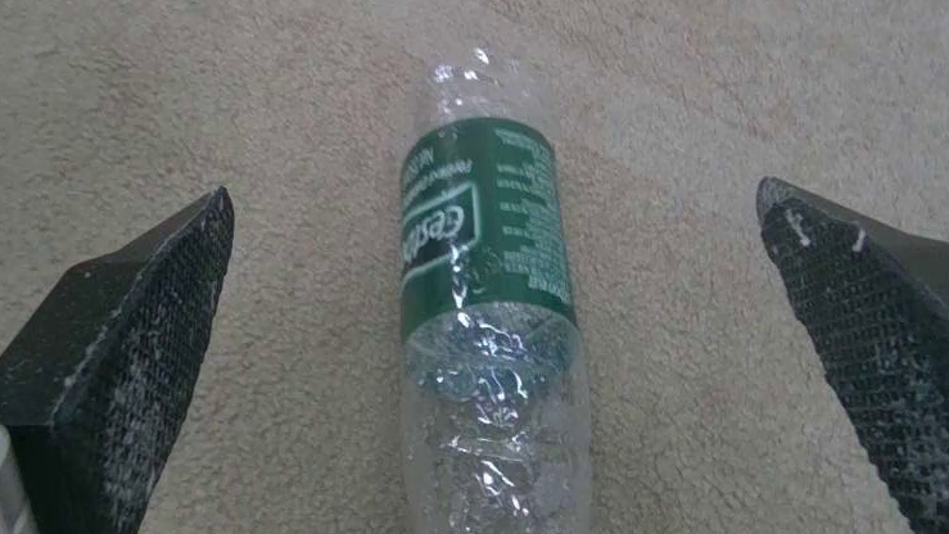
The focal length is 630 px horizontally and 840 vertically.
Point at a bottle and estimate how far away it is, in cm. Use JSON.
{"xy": [495, 376], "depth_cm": 17.7}
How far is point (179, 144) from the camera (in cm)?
26.6
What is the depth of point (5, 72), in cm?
27.3
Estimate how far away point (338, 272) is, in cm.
24.5
